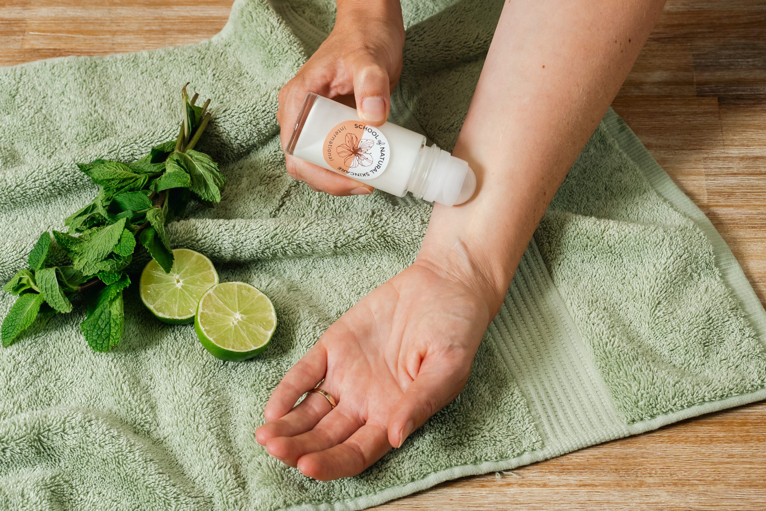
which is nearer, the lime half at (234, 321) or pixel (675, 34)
The lime half at (234, 321)
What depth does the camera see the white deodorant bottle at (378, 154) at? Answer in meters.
0.449 meters
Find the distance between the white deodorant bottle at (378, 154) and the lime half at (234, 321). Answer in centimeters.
13.2 centimeters
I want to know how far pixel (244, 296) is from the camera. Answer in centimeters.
50.5 centimeters
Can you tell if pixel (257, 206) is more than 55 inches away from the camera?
No
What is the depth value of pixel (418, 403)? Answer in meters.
0.441 meters
